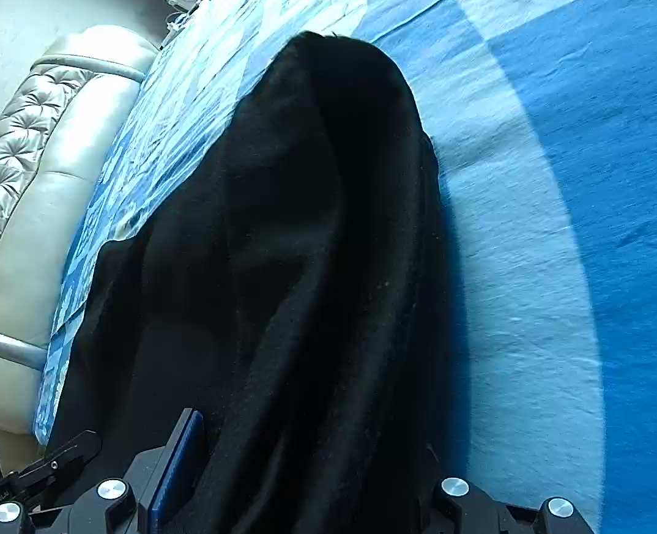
Input: Find the real distance, not the image one, between the spot at 495,135 and the spot at 127,493.
(1) 6.1 inches
(2) 1.4 inches
(3) 2.9 inches
Output: 1
Input: Could you figure out which of the spot at 512,464 and the spot at 495,135 is farther away?
(1) the spot at 512,464
(2) the spot at 495,135
Output: 2
Input: Is the spot at 533,85 less than 3 inches away from where the picture was taken?
(1) Yes
(2) No
Output: 2
Input: I need to know which of the spot at 127,493 and the spot at 57,150 is farther from the camera.
(1) the spot at 127,493
(2) the spot at 57,150
Output: 2
Input: Distance from camera to the spot at 456,131: does it exceed 2.7 inches?
(1) Yes
(2) No
Output: 1
Input: what is distance of the spot at 188,43 to the camera
(1) 79.8 inches
(2) 36.7 inches
(3) 54.1 inches
Output: 2
